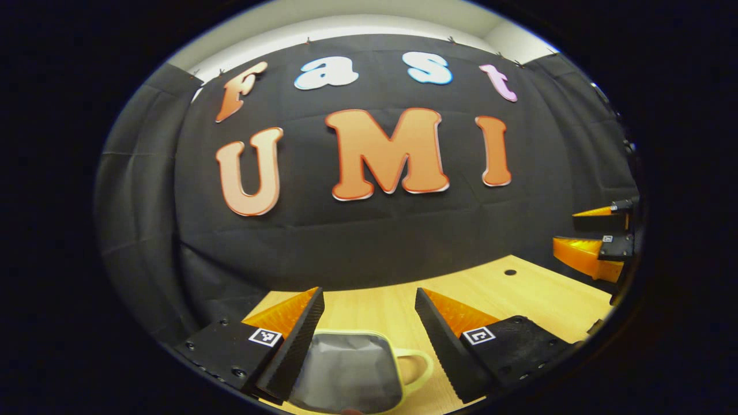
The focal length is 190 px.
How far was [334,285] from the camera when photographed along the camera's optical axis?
61.1 cm

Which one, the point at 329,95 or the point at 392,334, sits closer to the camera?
the point at 392,334

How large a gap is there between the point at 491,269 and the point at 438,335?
0.745 meters

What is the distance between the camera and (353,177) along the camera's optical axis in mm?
531

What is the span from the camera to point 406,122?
1.661 ft

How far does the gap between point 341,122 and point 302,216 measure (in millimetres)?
350

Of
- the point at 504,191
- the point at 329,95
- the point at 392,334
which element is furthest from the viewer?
the point at 504,191

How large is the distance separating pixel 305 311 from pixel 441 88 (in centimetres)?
77.5

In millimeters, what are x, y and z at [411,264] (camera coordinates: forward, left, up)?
(617, -156, -223)

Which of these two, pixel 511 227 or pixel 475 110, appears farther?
pixel 511 227

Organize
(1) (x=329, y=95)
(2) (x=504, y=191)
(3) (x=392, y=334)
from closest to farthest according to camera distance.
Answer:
(3) (x=392, y=334) → (1) (x=329, y=95) → (2) (x=504, y=191)

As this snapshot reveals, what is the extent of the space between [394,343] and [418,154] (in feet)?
2.020

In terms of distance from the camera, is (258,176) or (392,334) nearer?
(392,334)

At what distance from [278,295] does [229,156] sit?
612 millimetres

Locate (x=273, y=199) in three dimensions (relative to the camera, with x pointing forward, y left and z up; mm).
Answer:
(523, 303, 37)

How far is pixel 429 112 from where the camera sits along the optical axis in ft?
1.656

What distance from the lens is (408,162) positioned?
53.5cm

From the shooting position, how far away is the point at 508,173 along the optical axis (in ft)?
1.856

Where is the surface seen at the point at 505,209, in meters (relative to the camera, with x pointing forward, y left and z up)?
(0.606, -0.572, 0.000)

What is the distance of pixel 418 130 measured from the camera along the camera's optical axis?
0.514 m

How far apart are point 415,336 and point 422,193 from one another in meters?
0.481

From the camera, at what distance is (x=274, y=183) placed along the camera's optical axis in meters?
0.512

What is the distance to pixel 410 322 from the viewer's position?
0.420 m
